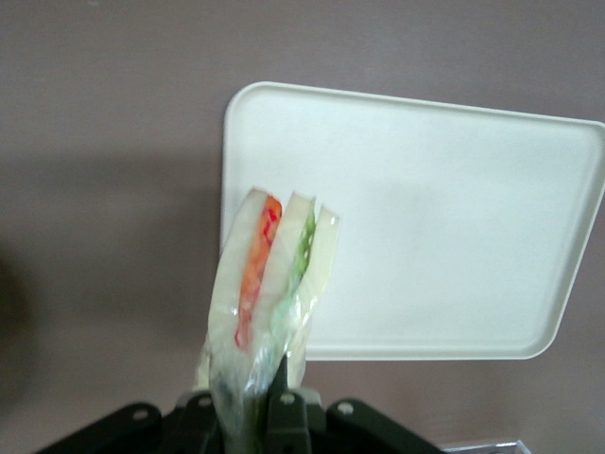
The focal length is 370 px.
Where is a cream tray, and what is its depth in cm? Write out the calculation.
Position in the image: (453, 237)
Edges: (389, 359), (421, 100)
Span in pixels = √((421 - 389)² + (359 - 100)²) = 261 px
True span ≈ 27.2 cm
Distance from the camera = focal length × true span / span in pixels = 370 × 27.2 / 261 = 38.6 cm
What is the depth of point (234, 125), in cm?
31.6
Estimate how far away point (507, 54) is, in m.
0.331
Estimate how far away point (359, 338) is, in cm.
39.5
